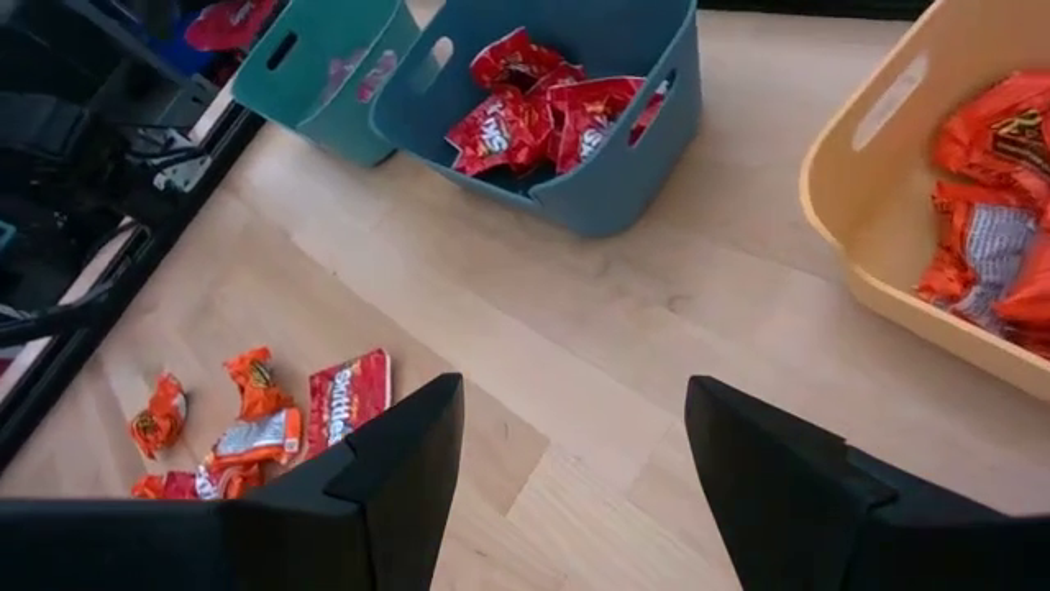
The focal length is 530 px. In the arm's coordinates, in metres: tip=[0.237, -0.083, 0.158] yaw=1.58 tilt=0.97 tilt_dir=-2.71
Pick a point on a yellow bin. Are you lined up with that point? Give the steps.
Yellow bin: pixel (975, 40)
Going straight down, the gripper lands at: (744, 492)
Gap right in the image ≈ 0.129 m
Gap up in the image ≈ 0.158 m
Image right, in the arm's axes = (cos(yaw), sin(yaw)) = (cos(1.58), sin(1.58)) = (-0.009, 1.000)
Image up, in the arm's axes = (-sin(yaw), cos(yaw)) = (-1.000, -0.009)
Move = gap right × image right + gap up × image up = 0.129 × (-0.009, 1.000) + 0.158 × (-1.000, -0.009) = (-0.159, 0.128) m
New position = tip + move = (0.237, -0.083) + (-0.159, 0.128) = (0.078, 0.045) m
Length of the move = √((-0.159)² + 0.128²) = 0.204 m
Lined up (within 0.02 m)? 0.204 ≥ 0.02, so no
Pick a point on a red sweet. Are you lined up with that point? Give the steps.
Red sweet: pixel (512, 63)
Going straight down, the gripper lands at: (744, 492)
Gap right in the image ≈ -0.091 m
Gap up in the image ≈ 0.285 m
Image right, in the arm's axes = (cos(yaw), sin(yaw)) = (cos(1.58), sin(1.58)) = (-0.009, 1.000)
Image up, in the arm's axes = (-sin(yaw), cos(yaw)) = (-1.000, -0.009)
Move = gap right × image right + gap up × image up = -0.091 × (-0.009, 1.000) + 0.285 × (-1.000, -0.009) = (-0.284, -0.094) m
New position = tip + move = (0.237, -0.083) + (-0.284, -0.094) = (-0.047, -0.177) m
Length of the move = √((-0.284)² + (-0.094)²) = 0.299 m
Lined up (within 0.02 m)? 0.299 ≥ 0.02, so no
